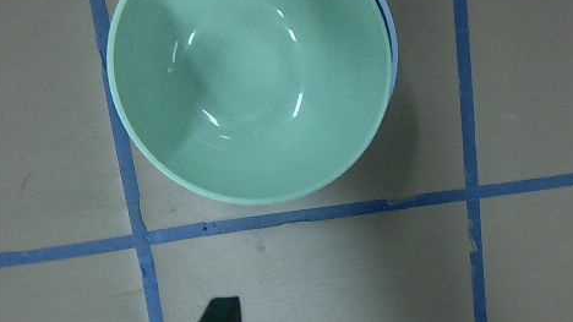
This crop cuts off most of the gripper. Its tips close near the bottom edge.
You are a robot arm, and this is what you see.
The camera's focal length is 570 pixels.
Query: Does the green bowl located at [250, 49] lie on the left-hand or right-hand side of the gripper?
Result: My answer: left.
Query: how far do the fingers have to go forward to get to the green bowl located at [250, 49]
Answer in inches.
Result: I'd say 8.8 inches.
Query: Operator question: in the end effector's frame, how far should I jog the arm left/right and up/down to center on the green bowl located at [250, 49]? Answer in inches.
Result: The gripper should go 3.6 inches left and 2.7 inches up.
